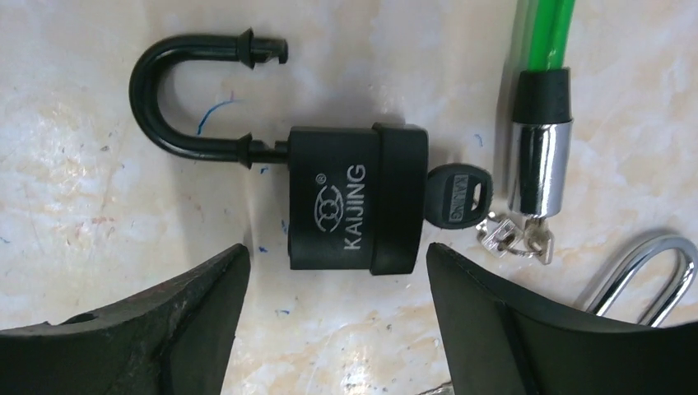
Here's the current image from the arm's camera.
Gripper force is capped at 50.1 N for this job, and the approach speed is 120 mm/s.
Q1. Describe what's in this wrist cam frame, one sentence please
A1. An open black padlock with a key in it lies between two dark gripper fingers, with a green lock-like item holding small keys and a curved silver metal bar off to the right.

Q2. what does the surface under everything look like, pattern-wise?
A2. mottled beige with small brown specks

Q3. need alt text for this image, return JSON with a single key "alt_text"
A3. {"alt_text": "Open black padlock with its key inserted, seen between two black gripper fingers, with other metal hardware nearby"}

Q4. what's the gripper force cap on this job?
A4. The gripper force is capped at 50.1 N.

Q5. left or right of the gripper, the silver shackle near (649,276)? Return JSON.
A5. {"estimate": "right"}

